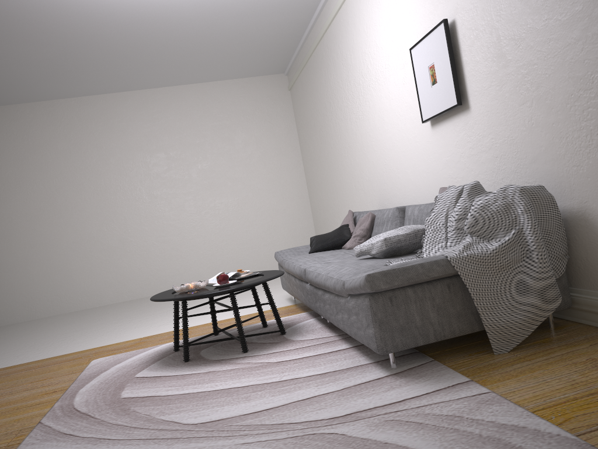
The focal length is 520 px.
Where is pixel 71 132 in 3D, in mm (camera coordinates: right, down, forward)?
(-3790, -1413, 7900)

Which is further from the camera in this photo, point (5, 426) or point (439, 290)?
point (5, 426)

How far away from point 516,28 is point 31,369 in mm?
4171

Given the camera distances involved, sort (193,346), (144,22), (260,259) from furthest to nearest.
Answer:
(260,259) > (144,22) > (193,346)

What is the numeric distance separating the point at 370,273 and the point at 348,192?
411 cm

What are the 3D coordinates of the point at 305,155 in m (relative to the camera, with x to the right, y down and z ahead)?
(-0.23, -1.13, 8.37)

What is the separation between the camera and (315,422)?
2013mm

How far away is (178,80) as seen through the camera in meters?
8.02

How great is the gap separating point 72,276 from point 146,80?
124 inches

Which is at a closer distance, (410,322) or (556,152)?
(410,322)

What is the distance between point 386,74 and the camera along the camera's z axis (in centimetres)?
463

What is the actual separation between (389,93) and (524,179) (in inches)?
77.8

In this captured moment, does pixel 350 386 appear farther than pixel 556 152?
No

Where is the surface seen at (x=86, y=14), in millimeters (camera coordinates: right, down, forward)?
(-2367, -2132, 5241)

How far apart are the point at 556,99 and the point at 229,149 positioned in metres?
6.42

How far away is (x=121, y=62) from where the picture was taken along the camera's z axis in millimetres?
6771

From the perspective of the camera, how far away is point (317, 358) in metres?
2.90

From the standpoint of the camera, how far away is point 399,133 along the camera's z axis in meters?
4.58

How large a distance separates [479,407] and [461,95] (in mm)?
2251

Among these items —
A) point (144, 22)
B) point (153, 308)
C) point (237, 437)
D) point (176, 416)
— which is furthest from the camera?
point (153, 308)

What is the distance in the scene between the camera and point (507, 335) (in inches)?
96.3

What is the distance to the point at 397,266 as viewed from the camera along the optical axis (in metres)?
2.42

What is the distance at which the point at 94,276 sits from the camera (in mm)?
7939
